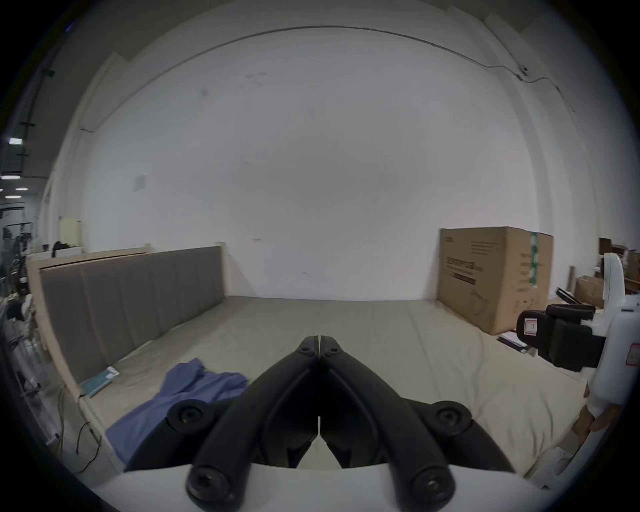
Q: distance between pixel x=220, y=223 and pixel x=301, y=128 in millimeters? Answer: 879 mm
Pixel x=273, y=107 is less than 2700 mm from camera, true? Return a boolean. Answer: True
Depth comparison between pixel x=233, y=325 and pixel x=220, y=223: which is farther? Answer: Pixel x=220, y=223
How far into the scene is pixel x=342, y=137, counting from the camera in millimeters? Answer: 1115 mm
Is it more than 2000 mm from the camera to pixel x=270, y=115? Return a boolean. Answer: False
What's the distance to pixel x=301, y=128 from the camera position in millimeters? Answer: 1118 mm
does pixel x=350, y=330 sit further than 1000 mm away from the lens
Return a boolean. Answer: False
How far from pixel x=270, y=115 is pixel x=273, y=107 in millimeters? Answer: 80 mm
